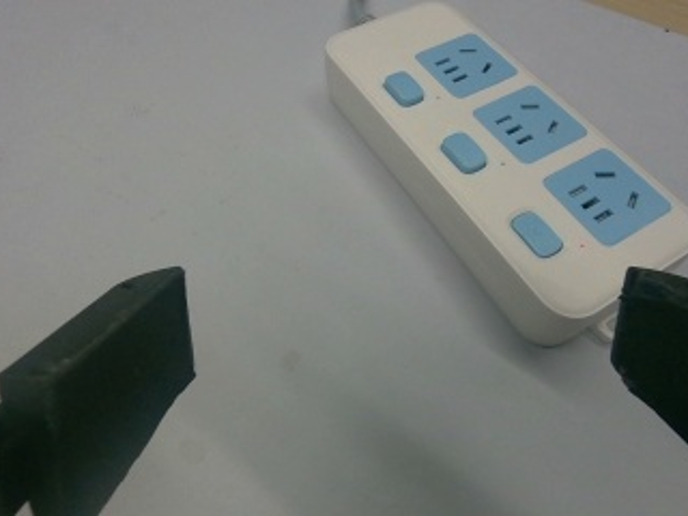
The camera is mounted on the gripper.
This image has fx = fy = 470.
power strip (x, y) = column 506, row 162
